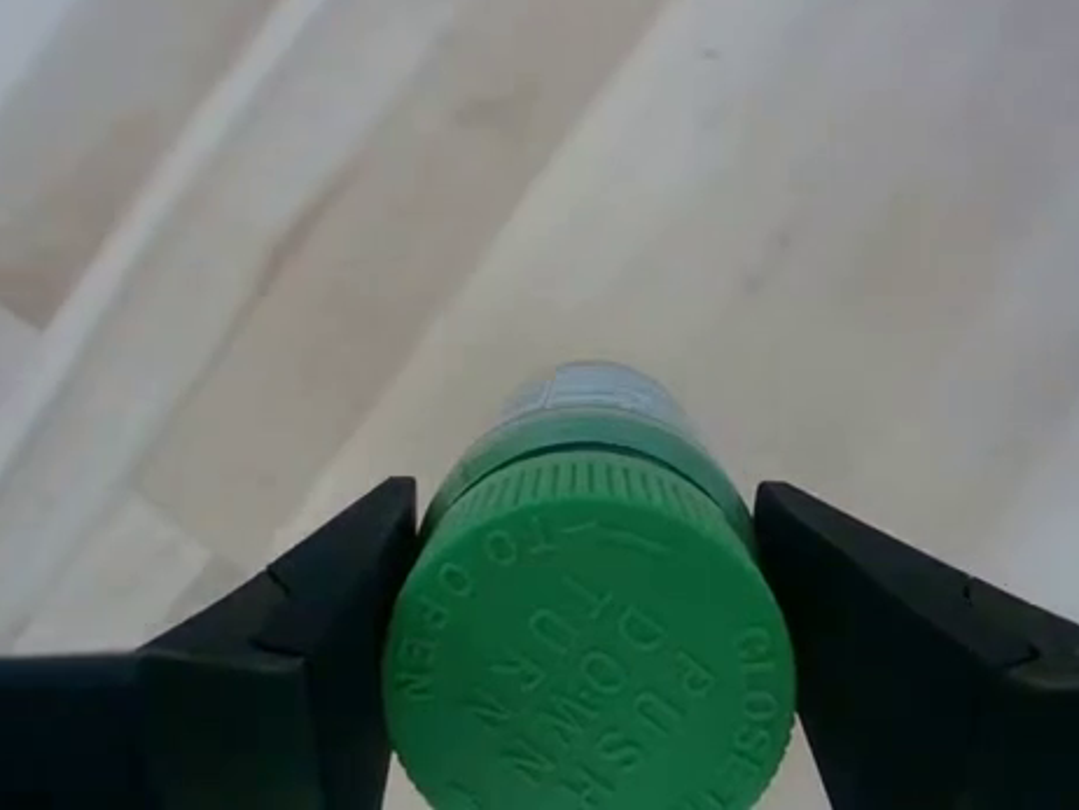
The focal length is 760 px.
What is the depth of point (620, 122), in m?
0.24
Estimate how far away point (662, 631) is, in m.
0.08
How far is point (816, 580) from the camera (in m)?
0.09
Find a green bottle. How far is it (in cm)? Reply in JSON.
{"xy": [587, 624], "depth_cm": 7.8}
